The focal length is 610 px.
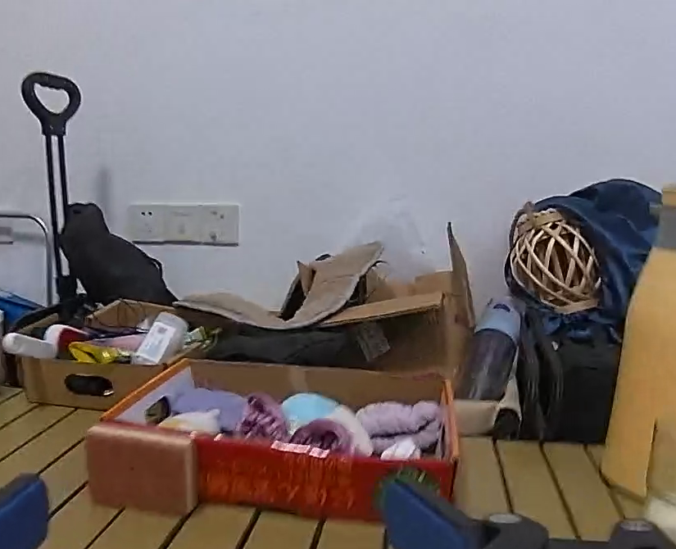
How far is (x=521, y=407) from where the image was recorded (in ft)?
2.489

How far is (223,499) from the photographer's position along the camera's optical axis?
51.0cm

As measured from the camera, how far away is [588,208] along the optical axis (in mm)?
1051

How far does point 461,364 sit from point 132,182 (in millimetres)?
840

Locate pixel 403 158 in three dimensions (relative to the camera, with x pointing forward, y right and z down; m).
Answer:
(1.227, 0.137, -0.235)

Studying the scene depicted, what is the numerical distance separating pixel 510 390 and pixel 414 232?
1.519 ft

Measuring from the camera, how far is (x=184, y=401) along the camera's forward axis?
669mm

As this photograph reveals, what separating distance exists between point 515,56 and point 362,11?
327 mm

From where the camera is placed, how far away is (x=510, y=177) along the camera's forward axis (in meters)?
1.203

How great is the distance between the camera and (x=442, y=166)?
121.9 cm

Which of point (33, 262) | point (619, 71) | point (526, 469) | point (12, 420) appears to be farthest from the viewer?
point (33, 262)

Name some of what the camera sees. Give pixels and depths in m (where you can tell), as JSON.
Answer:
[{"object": "wicker ball", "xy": [555, 260], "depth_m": 1.056}, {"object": "trolley handle", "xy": [52, 111]}]

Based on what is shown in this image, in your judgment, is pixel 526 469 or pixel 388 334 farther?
pixel 388 334

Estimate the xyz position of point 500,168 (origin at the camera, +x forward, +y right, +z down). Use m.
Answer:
(1.204, 0.334, -0.218)

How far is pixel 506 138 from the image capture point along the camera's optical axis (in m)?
1.195

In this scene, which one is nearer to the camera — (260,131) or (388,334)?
(388,334)

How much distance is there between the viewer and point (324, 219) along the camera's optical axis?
1.263 m

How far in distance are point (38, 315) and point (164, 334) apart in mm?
399
